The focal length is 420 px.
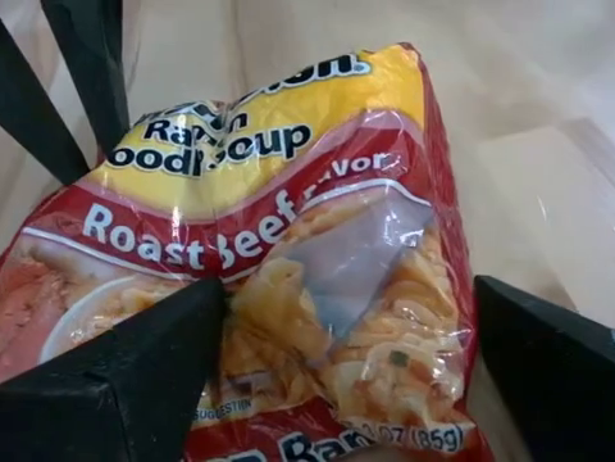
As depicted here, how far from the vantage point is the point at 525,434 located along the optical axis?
84 millimetres

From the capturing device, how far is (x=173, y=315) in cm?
8.2

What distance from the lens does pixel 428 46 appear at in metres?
0.190

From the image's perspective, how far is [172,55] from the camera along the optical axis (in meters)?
0.218

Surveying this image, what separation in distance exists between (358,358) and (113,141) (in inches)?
3.87

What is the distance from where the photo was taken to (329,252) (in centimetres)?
8.9

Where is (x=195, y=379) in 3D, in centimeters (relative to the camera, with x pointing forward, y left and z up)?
(9.0, 2.4, -3.2)

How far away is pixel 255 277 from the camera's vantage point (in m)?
0.096

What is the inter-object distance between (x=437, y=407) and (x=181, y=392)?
0.049 metres

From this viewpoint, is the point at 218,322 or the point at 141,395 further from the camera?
the point at 218,322

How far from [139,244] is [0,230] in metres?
0.088

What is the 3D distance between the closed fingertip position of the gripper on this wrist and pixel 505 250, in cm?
4.9

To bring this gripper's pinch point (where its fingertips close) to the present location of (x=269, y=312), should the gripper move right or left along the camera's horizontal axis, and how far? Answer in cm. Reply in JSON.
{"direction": "left", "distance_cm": 2.0}

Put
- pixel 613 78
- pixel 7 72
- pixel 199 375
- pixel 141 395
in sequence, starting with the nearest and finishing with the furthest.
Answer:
pixel 141 395 < pixel 199 375 < pixel 7 72 < pixel 613 78

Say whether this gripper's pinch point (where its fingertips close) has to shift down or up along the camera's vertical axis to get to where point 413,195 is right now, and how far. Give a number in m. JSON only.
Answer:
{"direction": "up", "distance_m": 0.026}

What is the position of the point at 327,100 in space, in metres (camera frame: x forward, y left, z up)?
(0.105, -0.005, 0.032)

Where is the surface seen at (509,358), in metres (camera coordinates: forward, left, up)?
(0.089, -0.043, -0.027)

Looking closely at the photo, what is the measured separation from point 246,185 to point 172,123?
0.103 feet

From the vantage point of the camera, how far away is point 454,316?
0.273 feet

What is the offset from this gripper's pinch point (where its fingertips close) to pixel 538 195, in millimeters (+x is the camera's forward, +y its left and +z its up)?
(22, -61, 30)

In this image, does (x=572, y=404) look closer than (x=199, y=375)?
Yes

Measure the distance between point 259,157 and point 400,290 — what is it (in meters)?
0.048

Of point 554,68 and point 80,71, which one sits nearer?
point 80,71

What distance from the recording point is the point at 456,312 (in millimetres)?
84

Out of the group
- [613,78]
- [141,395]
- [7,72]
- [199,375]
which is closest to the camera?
[141,395]

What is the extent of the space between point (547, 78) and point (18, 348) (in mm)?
197

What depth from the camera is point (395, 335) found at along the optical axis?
0.081 m
